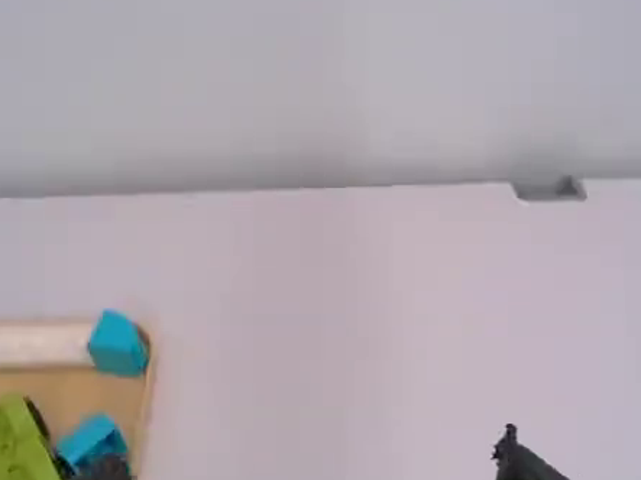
Question: After rotating the image a quarter turn to the right, would the white brick at (x=22, y=346) sit below or above the teal block at (x=119, y=343)?
Answer: above

Question: Suppose the teal block at (x=119, y=343) leans over sideways onto the white brick at (x=22, y=346). Which side of the teal block at (x=119, y=343) should be propped, left or right, camera's view?
Answer: left

